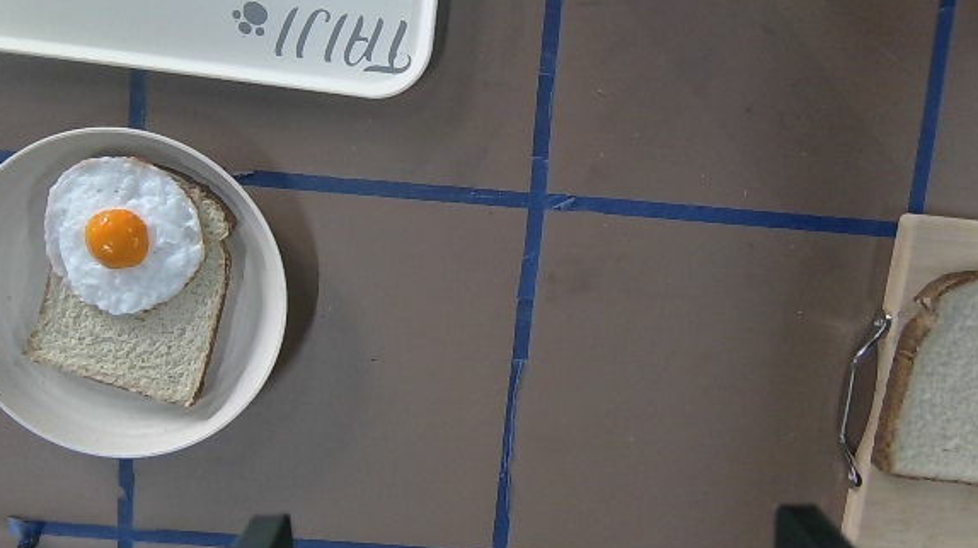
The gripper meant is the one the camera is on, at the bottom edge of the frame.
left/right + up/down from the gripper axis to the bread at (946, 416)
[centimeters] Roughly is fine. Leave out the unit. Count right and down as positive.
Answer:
+28, +9
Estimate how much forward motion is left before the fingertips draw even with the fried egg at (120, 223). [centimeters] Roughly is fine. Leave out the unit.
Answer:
29
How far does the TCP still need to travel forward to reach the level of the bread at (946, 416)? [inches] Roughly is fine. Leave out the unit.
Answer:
13
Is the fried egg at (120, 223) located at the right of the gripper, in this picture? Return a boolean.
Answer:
False
